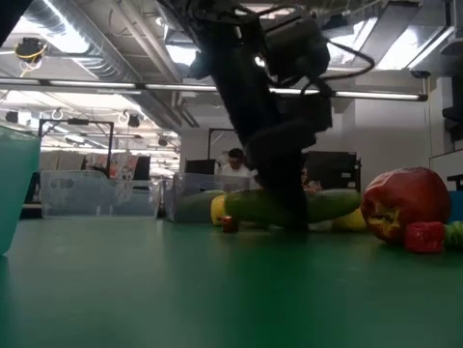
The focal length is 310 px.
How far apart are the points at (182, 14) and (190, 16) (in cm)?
1.0
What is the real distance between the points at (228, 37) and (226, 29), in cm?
1.3
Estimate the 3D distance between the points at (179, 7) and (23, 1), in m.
0.22
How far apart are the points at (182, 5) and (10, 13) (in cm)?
23.1
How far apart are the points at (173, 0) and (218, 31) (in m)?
0.06
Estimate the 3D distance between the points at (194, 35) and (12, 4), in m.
0.23
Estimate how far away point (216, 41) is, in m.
0.36
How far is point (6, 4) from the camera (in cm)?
38.1
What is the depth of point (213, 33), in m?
0.35
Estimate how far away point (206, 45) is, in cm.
37.3
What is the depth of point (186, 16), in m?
0.35
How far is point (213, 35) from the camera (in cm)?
34.7
